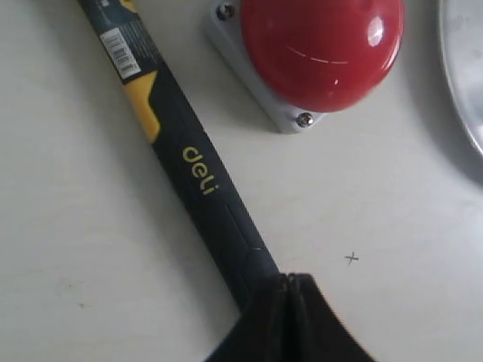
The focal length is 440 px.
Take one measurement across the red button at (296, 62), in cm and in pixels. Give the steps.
True size ≈ 9.1 cm
Edge pixels: (227, 62), (394, 62)
Size in pixels = 394 − 227 = 167 px
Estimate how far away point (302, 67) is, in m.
0.218
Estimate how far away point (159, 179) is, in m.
0.251
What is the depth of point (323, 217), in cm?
28.5
